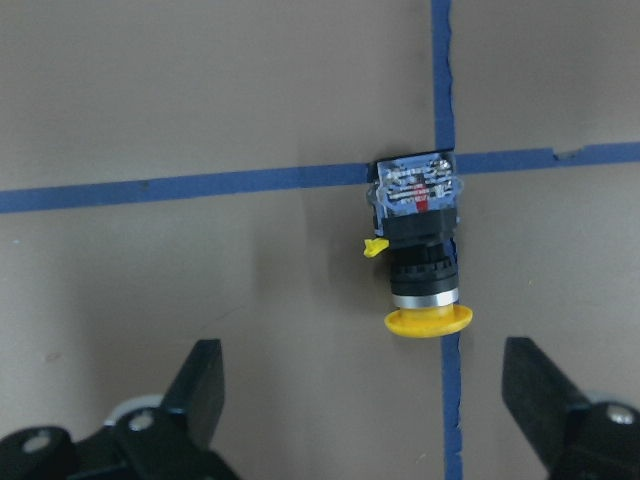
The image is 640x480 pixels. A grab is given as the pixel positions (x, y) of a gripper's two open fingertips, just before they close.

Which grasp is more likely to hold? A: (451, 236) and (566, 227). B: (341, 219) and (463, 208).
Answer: B

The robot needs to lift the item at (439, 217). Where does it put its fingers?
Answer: [[336, 251], [467, 230]]

